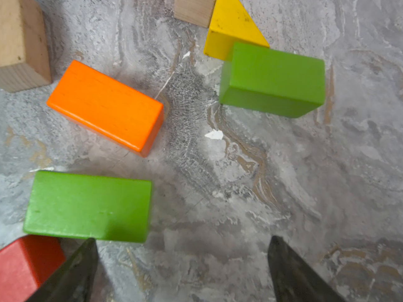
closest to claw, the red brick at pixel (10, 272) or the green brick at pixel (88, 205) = green brick
